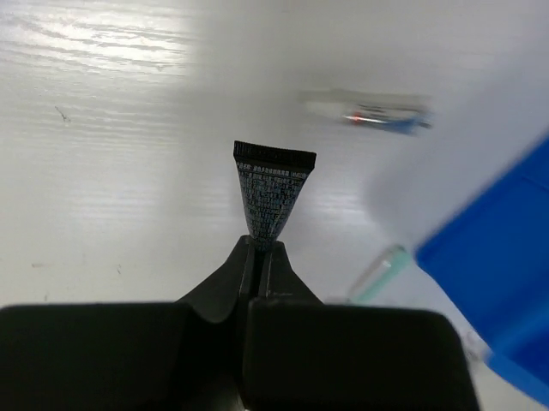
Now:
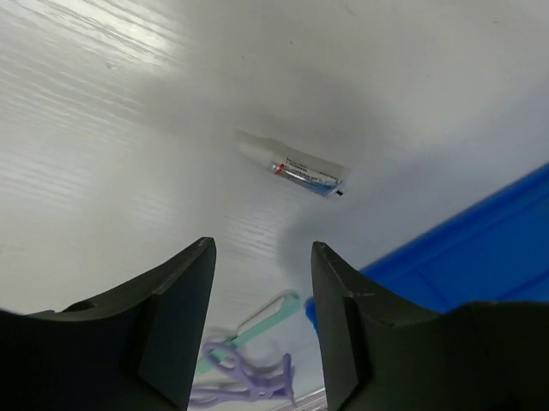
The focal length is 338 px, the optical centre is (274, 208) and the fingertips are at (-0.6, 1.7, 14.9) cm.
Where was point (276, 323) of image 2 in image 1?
[391, 279]
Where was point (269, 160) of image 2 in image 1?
[341, 111]
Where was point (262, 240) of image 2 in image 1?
[352, 199]
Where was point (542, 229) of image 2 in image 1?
out of view
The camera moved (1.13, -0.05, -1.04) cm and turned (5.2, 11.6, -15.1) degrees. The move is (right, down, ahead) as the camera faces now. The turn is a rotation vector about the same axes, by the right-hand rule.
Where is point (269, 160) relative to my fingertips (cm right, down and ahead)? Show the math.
Same point in image 1: (341, 111)
Lens distortion: small
With the camera's turn undone = (341, 111) rotated by (-5.2, -11.6, 15.1) degrees = (290, 156)
Shift in x = 290 - 269 = 21 px
Pixels from centre = 290 - 274 = 16 px
Depth = (focal length × move right - pixels from centre × move ahead) / shift = (338 × 1.13 - 16 × (-1.04)) / 21 = (381.94 - (-16.64)) / 21 = 398.58 / 21 = 19.0 cm
Right of the camera = (x - centre x) × depth / focal length = (269 - 274) × 19.0 / 338 = -0.3 cm
Down from the camera = (y - centre y) × depth / focal length = (160 - 208) × 19.0 / 338 = -2.7 cm
Offset = (right, down, depth) - fingertips = (-0.3, -2.7, 19.0) - (-0.6, 1.7, 14.9) = (0.3, -4.4, 4.1) cm
Between the fingers? no
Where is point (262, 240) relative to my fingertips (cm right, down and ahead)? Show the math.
Same point in image 1: (352, 199)
Lens distortion: small
With the camera's turn undone = (352, 199) rotated by (-5.2, -11.6, 15.1) degrees = (279, 241)
Shift in x = 279 - 262 = 17 px
Pixels from centre = 279 - 274 = 5 px
Depth = (focal length × move right - pixels from centre × move ahead) / shift = (338 × 1.13 - 5 × (-1.04)) / 17 = (381.94 - (-5.2)) / 17 = 387.14 / 17 = 22.8 cm
Right of the camera = (x - centre x) × depth / focal length = (262 - 274) × 22.8 / 338 = -0.8 cm
Down from the camera = (y - centre y) × depth / focal length = (240 - 208) × 22.8 / 338 = 2.2 cm
Offset = (right, down, depth) - fingertips = (-0.8, 2.2, 22.8) - (-0.6, 1.7, 14.9) = (-0.2, 0.5, 7.9) cm
Between the fingers? no
